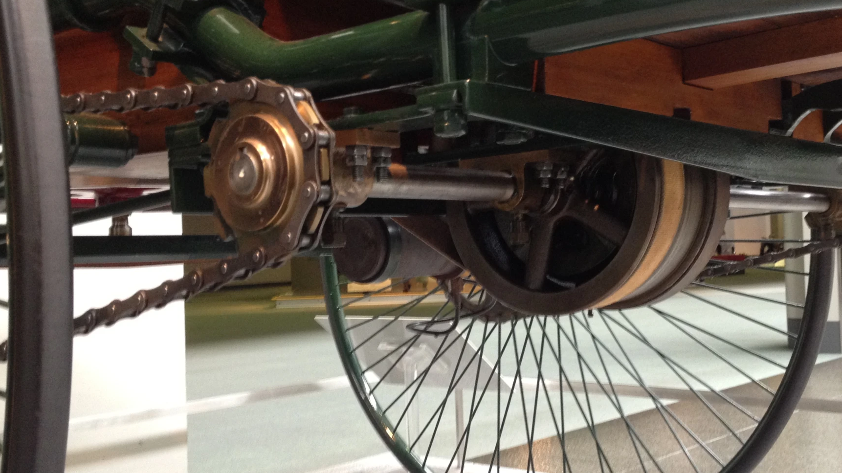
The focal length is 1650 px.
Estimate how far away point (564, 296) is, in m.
2.276
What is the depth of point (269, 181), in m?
1.797
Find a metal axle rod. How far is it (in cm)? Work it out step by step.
Pixel: (445, 185)
Endpoints: (375, 184), (514, 186)
Size in the image = √((514 - 375)² + (186 - 184)²) = 139 px
True size ≈ 17.2 cm
Depth = focal length × true size / size in the image = 1650 × 17.2 / 139 = 204.2 cm
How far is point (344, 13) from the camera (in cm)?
214.5
